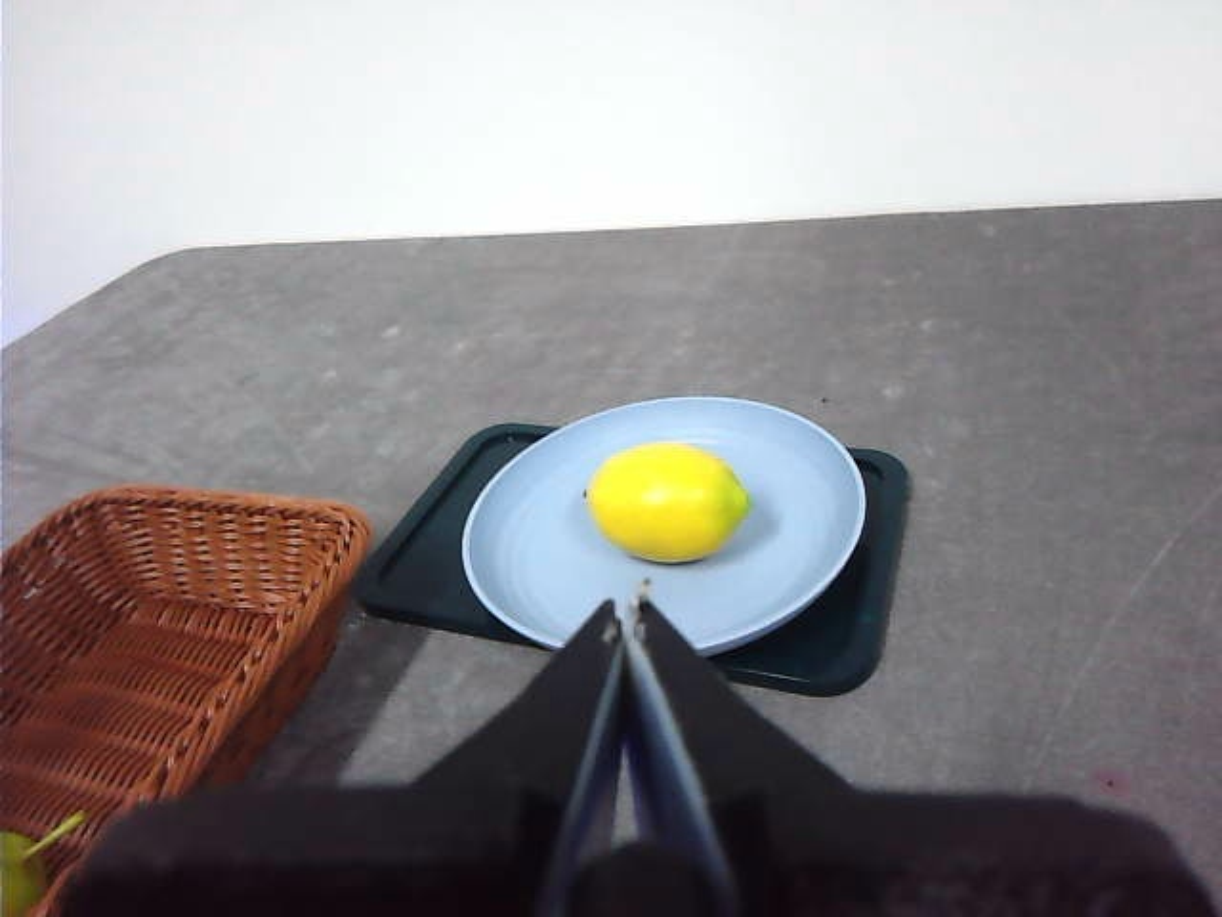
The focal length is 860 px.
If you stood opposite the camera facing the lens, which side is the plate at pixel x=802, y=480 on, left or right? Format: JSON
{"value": "left"}
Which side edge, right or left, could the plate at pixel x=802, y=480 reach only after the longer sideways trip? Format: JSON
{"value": "left"}
